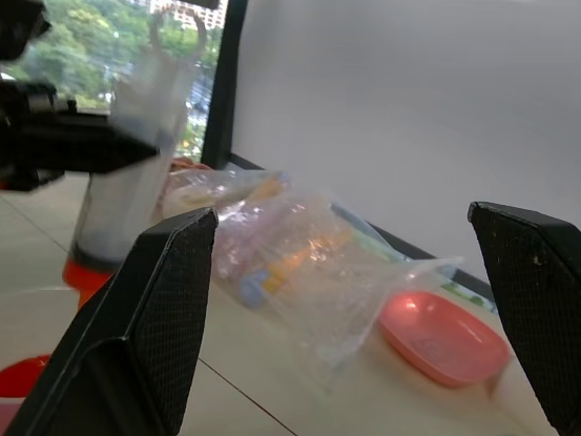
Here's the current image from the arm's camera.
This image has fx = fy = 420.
Straight-line distance, the surface at (x=289, y=184) to the surface at (x=125, y=83): 42 cm.
The surface at (x=424, y=332) and the surface at (x=95, y=154) sit about 38 cm from each other.
The depth of the surface at (x=125, y=83) is 21 cm.
The surface at (x=424, y=332) lies at roughly 45 cm from the camera.
The z-distance from the camera to the surface at (x=239, y=2) is 82 cm.
